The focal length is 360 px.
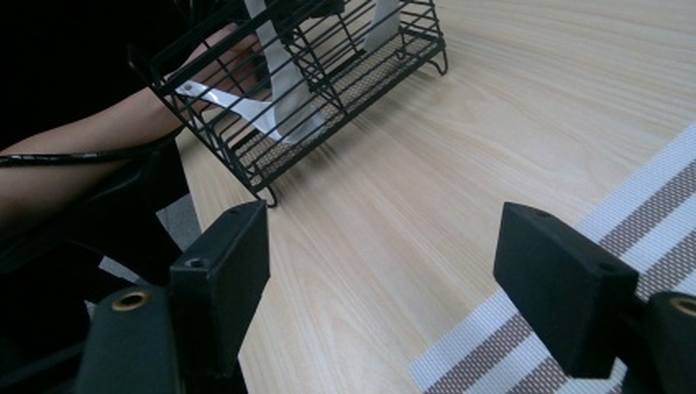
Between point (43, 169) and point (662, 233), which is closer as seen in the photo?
point (662, 233)

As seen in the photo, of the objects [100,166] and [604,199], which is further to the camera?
[100,166]

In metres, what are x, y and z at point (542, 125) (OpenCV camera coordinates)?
(0.132, -0.048, 0.240)

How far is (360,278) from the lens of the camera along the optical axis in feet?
0.76

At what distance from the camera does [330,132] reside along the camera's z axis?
286 mm

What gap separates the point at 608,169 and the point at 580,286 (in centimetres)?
17.2

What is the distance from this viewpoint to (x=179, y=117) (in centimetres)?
23.5

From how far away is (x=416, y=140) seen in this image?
0.937ft

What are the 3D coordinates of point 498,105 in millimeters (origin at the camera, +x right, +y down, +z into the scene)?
(114, -69, 269)

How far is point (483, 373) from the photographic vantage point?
170mm

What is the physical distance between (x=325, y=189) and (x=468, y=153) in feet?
0.38

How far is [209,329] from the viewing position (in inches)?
2.66

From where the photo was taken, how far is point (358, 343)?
8.09 inches

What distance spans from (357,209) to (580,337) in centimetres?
20.4

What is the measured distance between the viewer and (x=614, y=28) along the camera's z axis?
26.4 centimetres

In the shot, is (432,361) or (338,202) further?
(338,202)

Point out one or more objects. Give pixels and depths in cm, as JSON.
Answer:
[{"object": "basket", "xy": [304, 91], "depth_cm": 26.4}]

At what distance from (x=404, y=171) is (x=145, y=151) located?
0.31 metres
